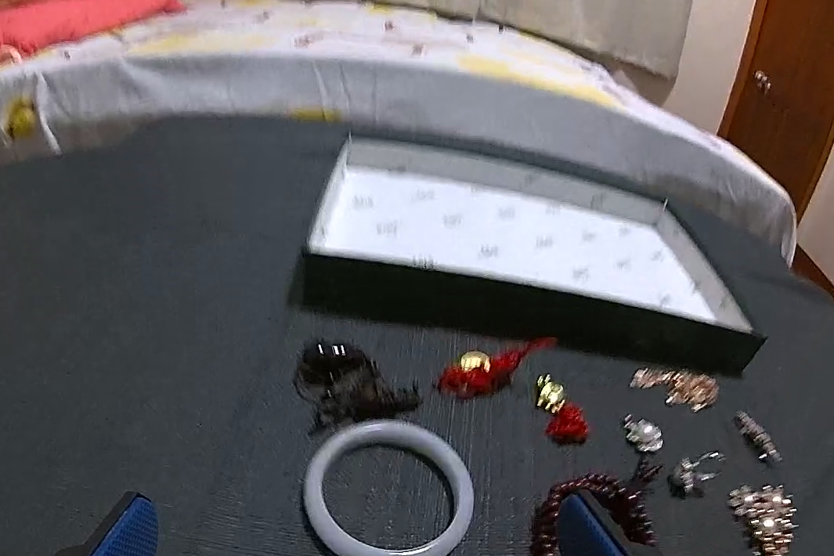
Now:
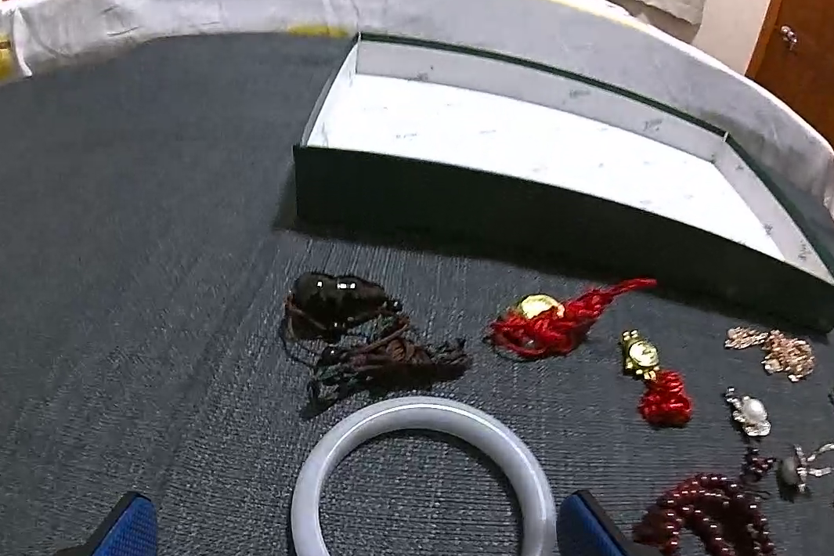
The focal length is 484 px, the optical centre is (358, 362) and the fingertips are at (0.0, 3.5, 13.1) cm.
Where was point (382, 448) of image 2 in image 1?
[361, 454]
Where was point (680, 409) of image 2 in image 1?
[578, 431]
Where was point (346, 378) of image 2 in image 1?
[338, 410]
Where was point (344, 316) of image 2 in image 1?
[337, 371]
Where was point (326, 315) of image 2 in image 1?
[325, 369]
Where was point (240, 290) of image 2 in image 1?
[263, 350]
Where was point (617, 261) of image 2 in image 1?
[544, 324]
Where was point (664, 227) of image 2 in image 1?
[575, 298]
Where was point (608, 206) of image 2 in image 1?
[537, 290]
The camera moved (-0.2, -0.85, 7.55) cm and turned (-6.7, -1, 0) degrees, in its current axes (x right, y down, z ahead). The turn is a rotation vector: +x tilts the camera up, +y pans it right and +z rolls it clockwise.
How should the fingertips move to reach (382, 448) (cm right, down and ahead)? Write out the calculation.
Match in image 1: (361, 454)
Lens distortion: small
Corrected for the turn = (361, 454) rotated by (6.7, 1, 0) degrees = (369, 396)
Disparity in y = 396 - 448 = -52 px
Pixels from centre = 396 - 362 = 34 px
Depth = (focal length * move down - pixels from centre * move ahead) / disparity = (484 * (-0.85) - 34 * 7.55) / (-52) = (-411.4 - 256.7) / (-52) = -668.1 / (-52) = 12.8 cm
Right of the camera = (x - centre x) * depth / focal length = (382 - 358) * 12.8 / 484 = 0.6 cm
Down from the camera = (y - centre y) * depth / focal length = (448 - 362) * 12.8 / 484 = 2.3 cm
From the fingertips = (right, down, depth) - fingertips = (0.6, 2.3, 12.8) - (0.0, 3.5, 13.1) = (0.6, -1.2, -0.3) cm
Between the fingers? maybe
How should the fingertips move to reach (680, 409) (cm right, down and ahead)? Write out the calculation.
Match in image 1: (578, 431)
Lens distortion: too large to triangulate
Depth: about 14.1 cm
Right of the camera: about 11.3 cm
Down from the camera: about 1.6 cm
From the fingertips = (right, down, depth) - fingertips = (11.3, 1.6, 14.1) - (0.0, 3.5, 13.1) = (11.3, -1.9, 1.0) cm
Between the fingers? no
